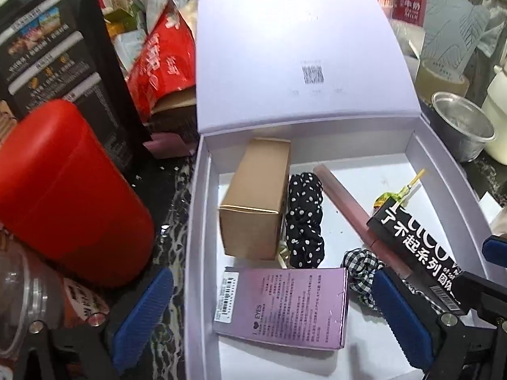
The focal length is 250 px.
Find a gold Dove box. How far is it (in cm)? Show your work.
Location: (258, 197)
Edge pixels: (225, 193), (285, 202)
Apparent span = √((285 - 225)² + (202 - 193)²) = 61 px
True span ≈ 3.7 cm
Depth = focal length · true span / apparent span = 250 · 3.7 / 61 = 15.2 cm
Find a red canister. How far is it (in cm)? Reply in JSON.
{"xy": [66, 193], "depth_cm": 11.3}
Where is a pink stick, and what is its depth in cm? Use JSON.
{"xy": [352, 213], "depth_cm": 20.2}
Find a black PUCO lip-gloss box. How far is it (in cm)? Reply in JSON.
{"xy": [413, 246], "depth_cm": 15.5}
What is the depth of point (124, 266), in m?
0.177
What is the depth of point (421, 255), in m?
0.152
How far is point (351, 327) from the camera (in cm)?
15.7
